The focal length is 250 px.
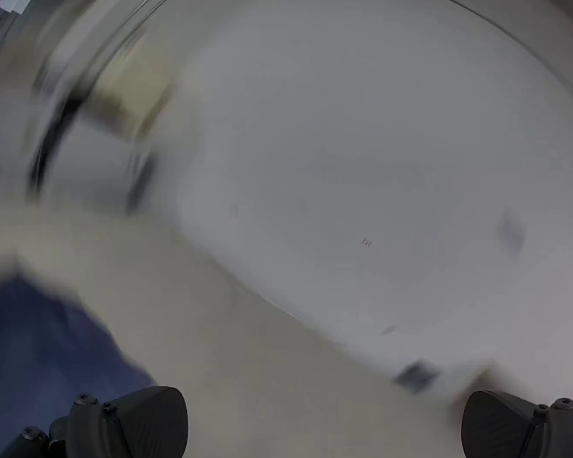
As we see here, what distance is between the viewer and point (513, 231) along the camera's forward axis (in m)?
0.944

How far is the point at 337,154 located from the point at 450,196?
60.0 centimetres

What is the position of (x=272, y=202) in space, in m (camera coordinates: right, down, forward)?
(-0.068, -0.130, 1.193)

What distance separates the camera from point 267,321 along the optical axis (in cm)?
79.7

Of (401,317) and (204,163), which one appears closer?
(401,317)

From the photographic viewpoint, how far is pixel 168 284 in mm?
619

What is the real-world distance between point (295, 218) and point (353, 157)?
1.337 feet

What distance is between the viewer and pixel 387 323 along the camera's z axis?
104.0cm

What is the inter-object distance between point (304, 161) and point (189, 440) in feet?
3.762

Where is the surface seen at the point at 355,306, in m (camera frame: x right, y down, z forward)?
(0.322, 0.362, 1.075)

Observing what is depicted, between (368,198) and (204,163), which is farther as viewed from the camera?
(204,163)

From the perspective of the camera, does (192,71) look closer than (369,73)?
No

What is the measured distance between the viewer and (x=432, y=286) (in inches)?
40.00

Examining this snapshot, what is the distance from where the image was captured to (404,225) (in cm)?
106.6

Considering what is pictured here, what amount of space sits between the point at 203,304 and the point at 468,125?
58.93 inches

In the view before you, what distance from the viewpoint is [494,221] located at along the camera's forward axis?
97.3cm

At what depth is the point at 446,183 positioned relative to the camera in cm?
103.9

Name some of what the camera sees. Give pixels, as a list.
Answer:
- shirt (17, 362)
